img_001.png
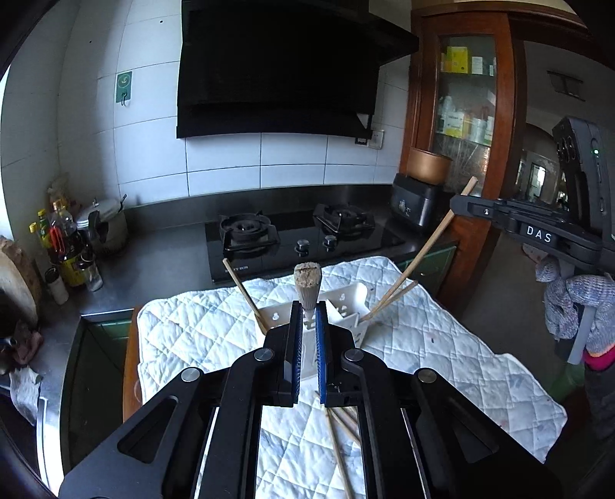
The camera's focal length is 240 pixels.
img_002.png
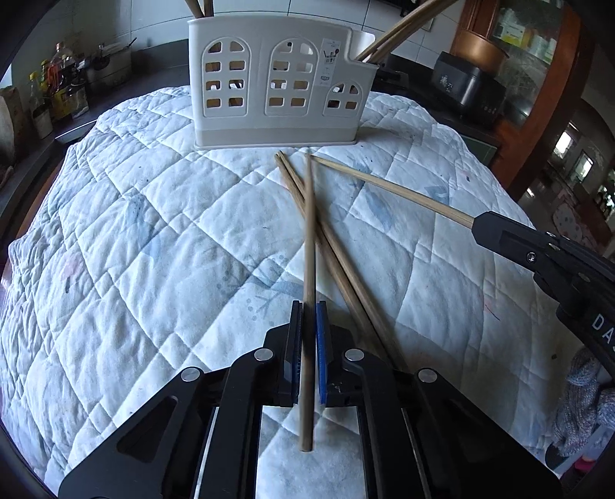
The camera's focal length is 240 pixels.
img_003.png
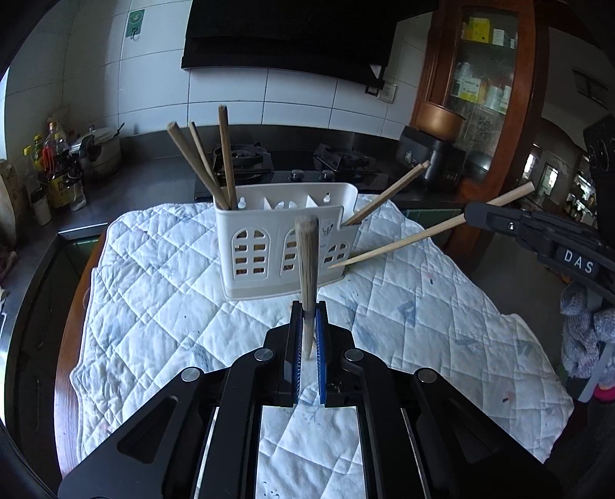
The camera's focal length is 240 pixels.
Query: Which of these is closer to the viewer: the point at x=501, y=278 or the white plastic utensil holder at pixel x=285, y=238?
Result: white plastic utensil holder at pixel x=285, y=238
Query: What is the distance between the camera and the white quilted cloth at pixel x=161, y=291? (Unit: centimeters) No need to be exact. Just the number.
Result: 30
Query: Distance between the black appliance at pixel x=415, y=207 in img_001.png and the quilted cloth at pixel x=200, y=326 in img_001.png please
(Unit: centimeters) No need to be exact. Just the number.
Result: 94
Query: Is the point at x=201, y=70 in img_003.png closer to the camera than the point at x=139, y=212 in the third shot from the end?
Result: Yes.
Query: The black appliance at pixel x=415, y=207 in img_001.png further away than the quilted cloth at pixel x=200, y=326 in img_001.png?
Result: Yes.
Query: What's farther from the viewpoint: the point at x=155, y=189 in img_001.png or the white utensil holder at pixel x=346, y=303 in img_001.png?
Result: point at x=155, y=189 in img_001.png
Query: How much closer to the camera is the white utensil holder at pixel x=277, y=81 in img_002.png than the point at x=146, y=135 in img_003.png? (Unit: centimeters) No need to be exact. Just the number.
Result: 54
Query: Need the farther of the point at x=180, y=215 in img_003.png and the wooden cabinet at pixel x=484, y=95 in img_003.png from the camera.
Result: wooden cabinet at pixel x=484, y=95 in img_003.png
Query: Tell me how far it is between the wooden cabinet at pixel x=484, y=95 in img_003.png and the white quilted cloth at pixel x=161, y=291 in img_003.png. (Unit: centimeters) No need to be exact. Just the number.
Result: 142
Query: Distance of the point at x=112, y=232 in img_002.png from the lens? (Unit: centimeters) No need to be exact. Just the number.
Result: 14
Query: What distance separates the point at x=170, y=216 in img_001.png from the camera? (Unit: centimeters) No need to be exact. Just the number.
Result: 88
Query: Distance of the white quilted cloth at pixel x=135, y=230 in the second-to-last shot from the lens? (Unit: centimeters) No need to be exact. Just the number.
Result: 15
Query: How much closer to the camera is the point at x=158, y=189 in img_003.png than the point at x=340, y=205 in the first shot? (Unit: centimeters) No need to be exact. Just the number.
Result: 51
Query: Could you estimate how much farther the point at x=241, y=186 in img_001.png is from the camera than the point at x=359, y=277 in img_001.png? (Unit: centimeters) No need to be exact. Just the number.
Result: 35
